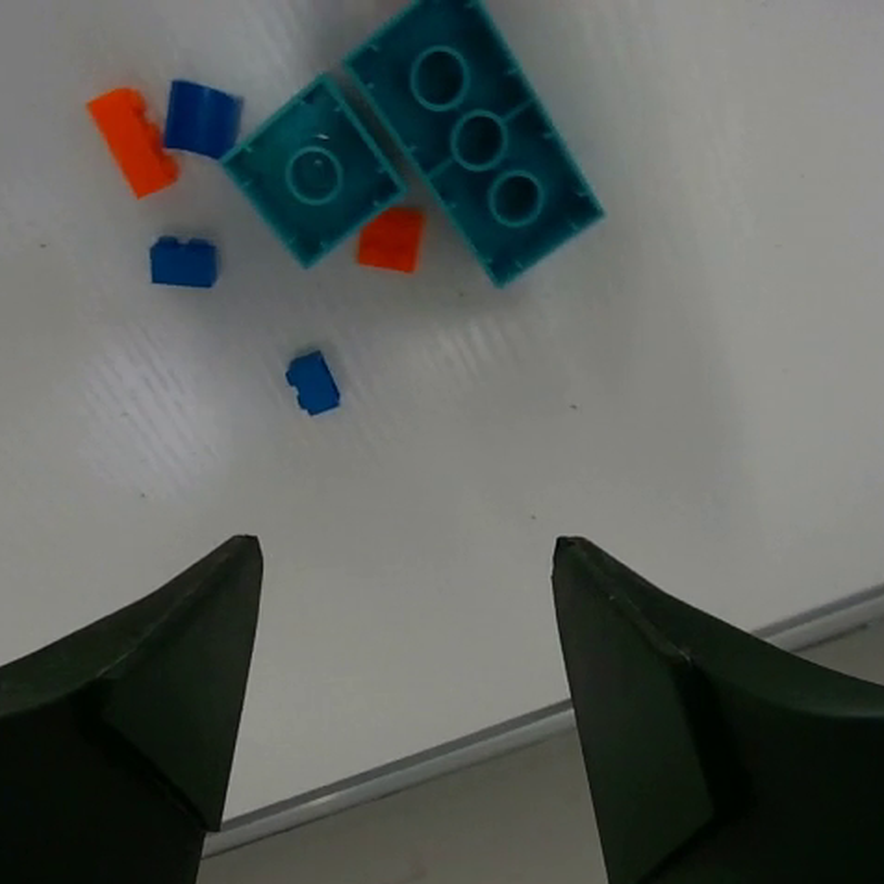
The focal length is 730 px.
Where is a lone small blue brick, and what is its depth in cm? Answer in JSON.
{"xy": [312, 382], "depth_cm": 21.1}
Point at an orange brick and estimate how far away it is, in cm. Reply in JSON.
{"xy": [391, 239], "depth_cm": 19.6}
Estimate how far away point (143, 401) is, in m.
0.22
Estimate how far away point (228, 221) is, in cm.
19.4
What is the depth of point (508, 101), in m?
0.17
